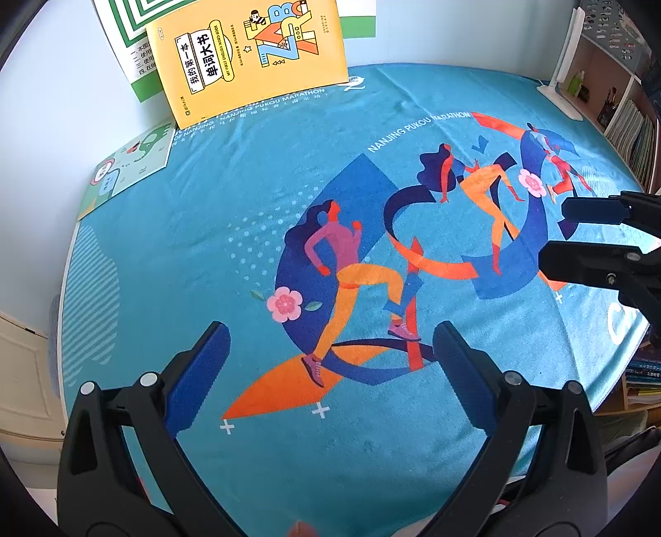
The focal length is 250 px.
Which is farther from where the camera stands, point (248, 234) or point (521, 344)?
point (248, 234)

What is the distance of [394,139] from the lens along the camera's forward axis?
11.82 inches

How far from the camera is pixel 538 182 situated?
0.857 feet

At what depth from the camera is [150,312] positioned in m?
0.218

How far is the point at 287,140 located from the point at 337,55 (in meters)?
0.207

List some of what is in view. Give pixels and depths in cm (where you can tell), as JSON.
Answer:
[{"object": "teal marathon-print cloth", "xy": [247, 198], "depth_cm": 27.1}, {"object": "yellow book", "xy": [247, 54], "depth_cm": 30.4}, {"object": "green-and-white sheet", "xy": [131, 54]}, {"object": "green booklet", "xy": [123, 174], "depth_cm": 33.1}]

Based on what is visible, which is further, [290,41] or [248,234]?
[290,41]

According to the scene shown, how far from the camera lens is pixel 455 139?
11.77 inches

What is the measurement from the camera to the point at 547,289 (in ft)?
0.650

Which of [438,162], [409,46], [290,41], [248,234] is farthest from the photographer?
[409,46]

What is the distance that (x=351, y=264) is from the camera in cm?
22.8

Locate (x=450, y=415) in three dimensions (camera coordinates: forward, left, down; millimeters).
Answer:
(162, -96, 129)

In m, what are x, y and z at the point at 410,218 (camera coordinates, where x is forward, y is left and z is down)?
(0.245, -0.078, -0.039)

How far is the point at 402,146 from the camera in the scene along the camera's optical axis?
293 mm

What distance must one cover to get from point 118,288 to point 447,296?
1.209 feet

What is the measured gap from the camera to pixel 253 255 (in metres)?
0.239

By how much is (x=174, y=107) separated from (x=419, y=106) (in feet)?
1.370

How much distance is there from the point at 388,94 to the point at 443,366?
41.6 centimetres
